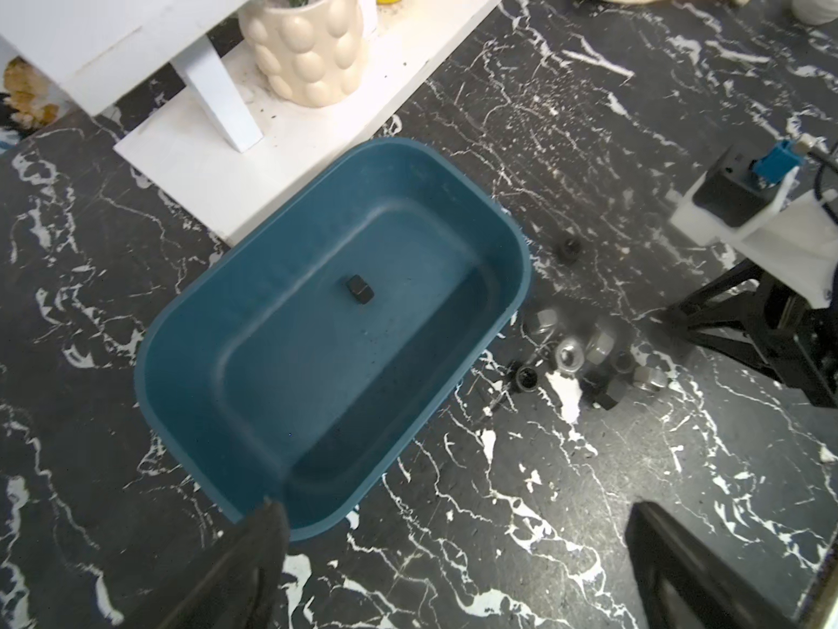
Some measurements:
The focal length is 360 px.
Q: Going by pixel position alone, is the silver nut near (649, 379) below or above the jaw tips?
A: Above.
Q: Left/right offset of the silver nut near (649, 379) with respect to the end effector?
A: 14.6 centimetres right.
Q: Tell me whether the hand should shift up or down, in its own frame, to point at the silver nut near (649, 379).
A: Down.
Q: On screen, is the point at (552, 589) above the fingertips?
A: Nope.
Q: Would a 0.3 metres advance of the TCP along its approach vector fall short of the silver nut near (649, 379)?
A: Nope.
